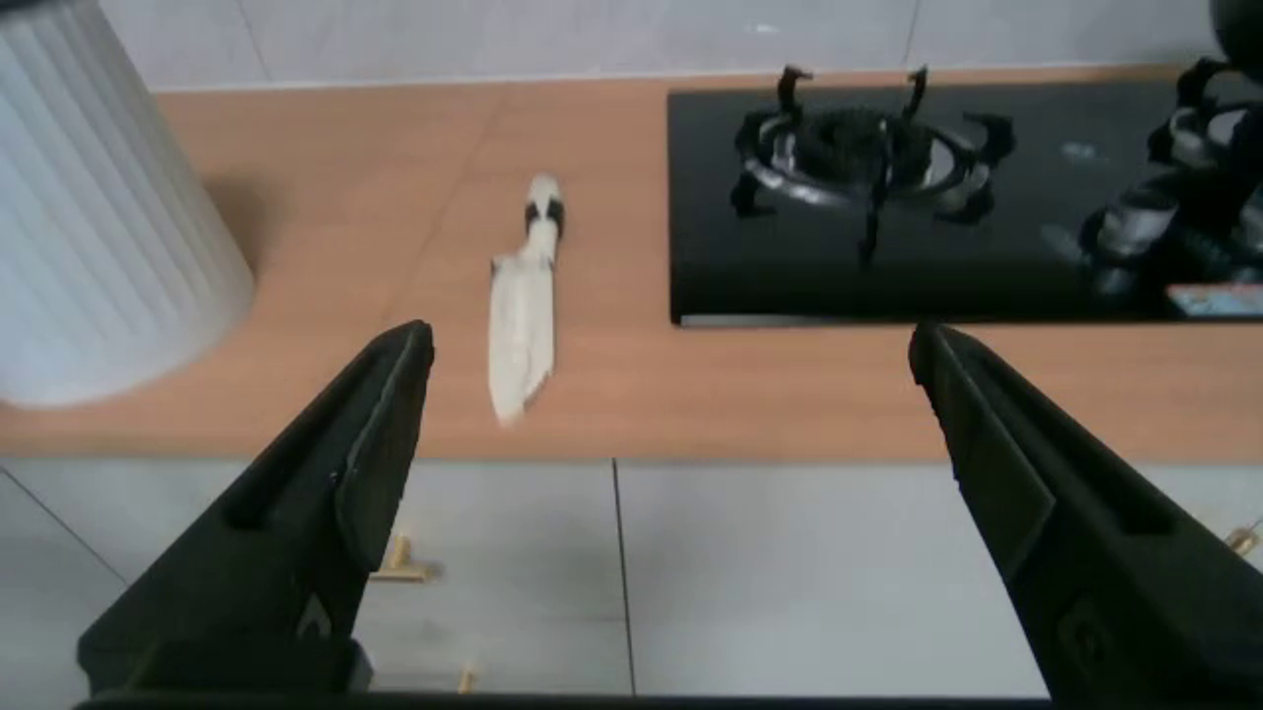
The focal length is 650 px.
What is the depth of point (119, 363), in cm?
37.8
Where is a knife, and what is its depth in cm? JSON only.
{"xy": [520, 363], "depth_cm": 38.2}
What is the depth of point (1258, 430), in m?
0.355
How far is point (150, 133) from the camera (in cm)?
36.8
